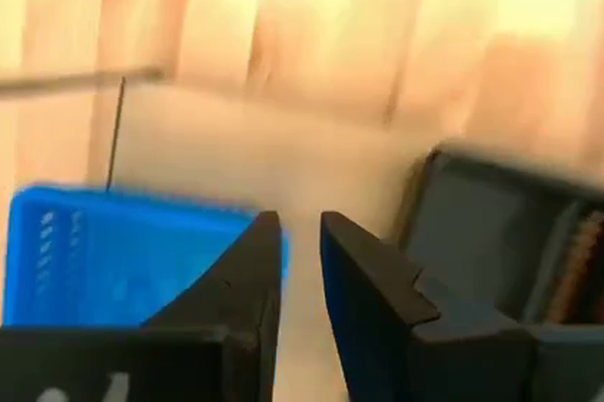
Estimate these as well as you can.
### How far is the black basket located at (524, 239) from the end of the gripper fingers? Roughly is fine. Write numbers in words.
Eight inches

